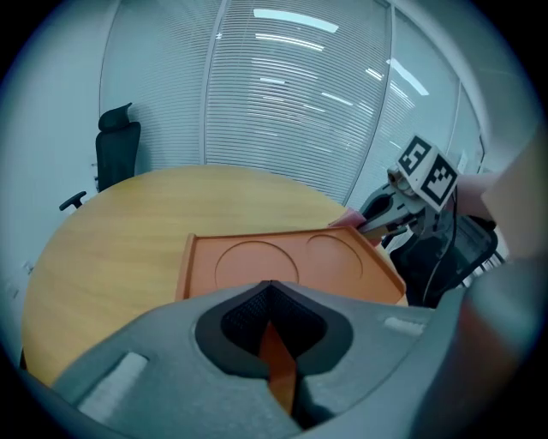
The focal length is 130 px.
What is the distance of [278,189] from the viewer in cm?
50.4

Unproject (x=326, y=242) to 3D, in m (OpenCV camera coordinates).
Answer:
(0.079, 0.036, 0.176)

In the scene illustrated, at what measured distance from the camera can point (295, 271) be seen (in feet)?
0.425

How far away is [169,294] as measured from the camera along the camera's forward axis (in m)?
0.132

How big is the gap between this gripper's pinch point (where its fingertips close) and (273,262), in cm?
2.6

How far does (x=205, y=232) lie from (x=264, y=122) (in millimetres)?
730

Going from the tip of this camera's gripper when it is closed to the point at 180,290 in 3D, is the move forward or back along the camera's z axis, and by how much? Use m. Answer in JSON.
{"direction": "back", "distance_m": 0.028}

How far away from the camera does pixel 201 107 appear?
0.573 m

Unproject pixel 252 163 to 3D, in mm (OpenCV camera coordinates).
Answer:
(-129, -352, 800)

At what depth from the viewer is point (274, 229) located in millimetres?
293

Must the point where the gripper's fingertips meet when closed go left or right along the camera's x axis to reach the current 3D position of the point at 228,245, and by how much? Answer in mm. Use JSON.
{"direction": "left", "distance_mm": 57}

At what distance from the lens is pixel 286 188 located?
1.771 ft

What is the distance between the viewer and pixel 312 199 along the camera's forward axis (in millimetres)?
489

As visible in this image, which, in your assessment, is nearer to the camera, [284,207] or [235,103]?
[284,207]

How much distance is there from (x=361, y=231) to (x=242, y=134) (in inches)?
31.46

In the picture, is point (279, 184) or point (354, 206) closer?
point (279, 184)

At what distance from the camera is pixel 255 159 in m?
0.785

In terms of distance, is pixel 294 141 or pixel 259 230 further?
pixel 294 141

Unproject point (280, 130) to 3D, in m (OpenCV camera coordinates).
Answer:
(0.051, -0.521, 0.692)

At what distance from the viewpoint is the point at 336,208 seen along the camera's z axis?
0.463 m

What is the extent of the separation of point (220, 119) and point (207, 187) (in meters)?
0.536

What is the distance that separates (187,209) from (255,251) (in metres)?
0.256

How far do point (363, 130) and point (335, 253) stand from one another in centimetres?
96.4

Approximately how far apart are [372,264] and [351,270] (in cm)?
4.5

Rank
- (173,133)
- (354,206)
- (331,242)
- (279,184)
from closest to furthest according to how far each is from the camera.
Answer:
1. (331,242)
2. (279,184)
3. (173,133)
4. (354,206)

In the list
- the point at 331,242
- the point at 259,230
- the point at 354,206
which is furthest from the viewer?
the point at 354,206

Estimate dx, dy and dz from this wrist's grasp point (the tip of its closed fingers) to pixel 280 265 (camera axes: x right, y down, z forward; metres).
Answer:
(0.001, -0.002, 0.023)
